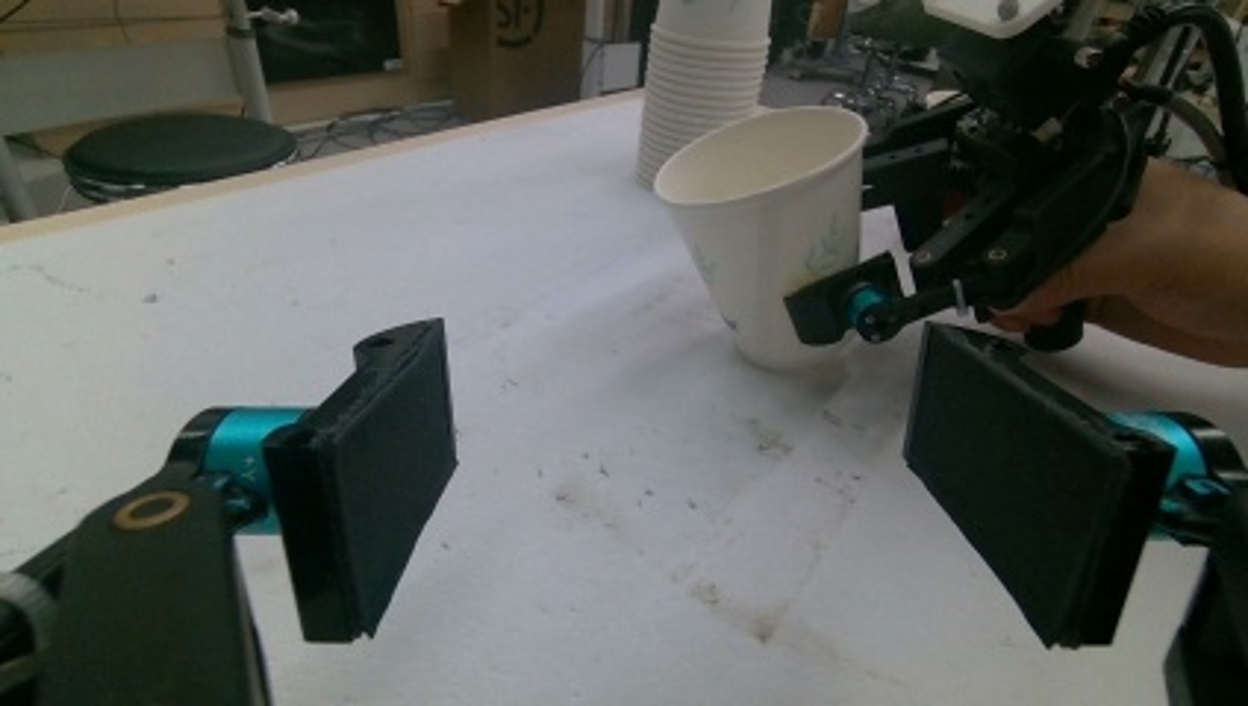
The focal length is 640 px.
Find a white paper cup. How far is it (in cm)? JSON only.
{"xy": [781, 186], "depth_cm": 20.7}
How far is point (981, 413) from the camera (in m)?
0.088
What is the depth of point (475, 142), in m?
0.469
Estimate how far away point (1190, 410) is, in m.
0.267
